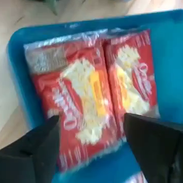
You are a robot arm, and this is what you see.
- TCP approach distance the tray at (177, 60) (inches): 6.4
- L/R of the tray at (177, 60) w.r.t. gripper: right
